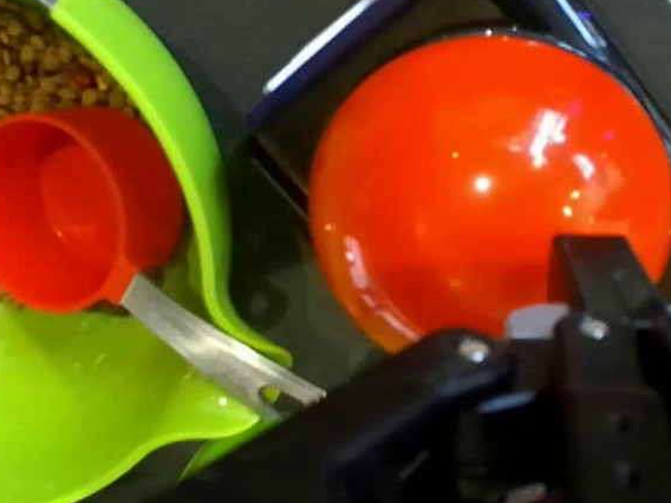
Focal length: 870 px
> Find the depth of the red measuring cup at (56, 211). No need to be exact. Say it as you would aloud.
Thirty-two centimetres
> More than 7 centimetres between the camera and the surface at (405, 131)?
Yes
> Estimate depth: the surface at (367, 56). No need to be exact. Say it as you would aloud.
Twenty-one centimetres
> Determine whether the surface at (657, 437) is positioned at a distance of less than 5 centimetres from the camera.
No
> Camera-wise, the surface at (490, 158) or the surface at (235, 288), which is closer?
The surface at (490, 158)
> For this image, determine the depth of the surface at (436, 45). No need to be exact. Say it as you would aloud.
Nineteen centimetres
> Find the distance between the surface at (360, 228) and the camera. No need to be exact. Say it as you would aloud.
Nineteen centimetres
